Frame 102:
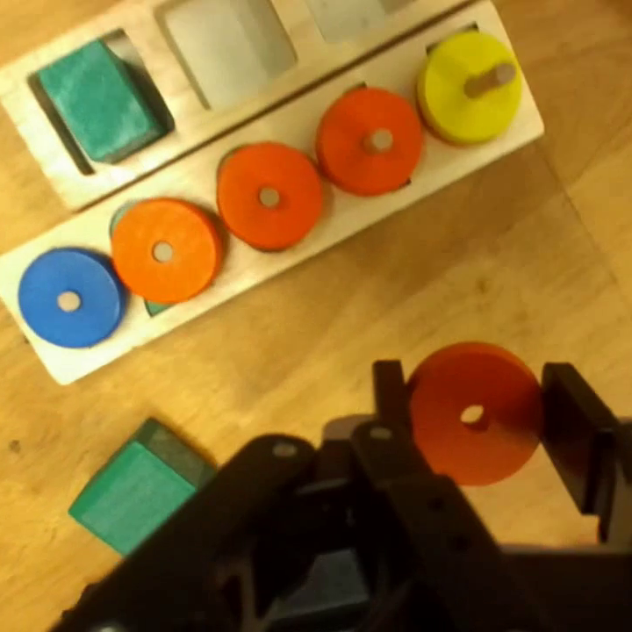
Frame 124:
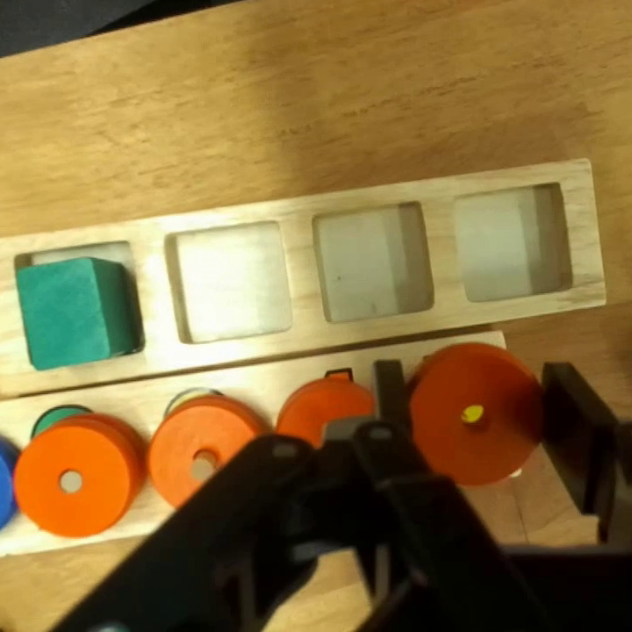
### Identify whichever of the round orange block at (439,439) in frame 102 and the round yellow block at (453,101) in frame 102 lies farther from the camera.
The round yellow block

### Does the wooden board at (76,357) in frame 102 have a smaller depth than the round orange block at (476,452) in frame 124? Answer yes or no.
No

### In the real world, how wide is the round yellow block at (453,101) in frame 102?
~3.7 cm

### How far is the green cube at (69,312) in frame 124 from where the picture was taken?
~19.5 cm

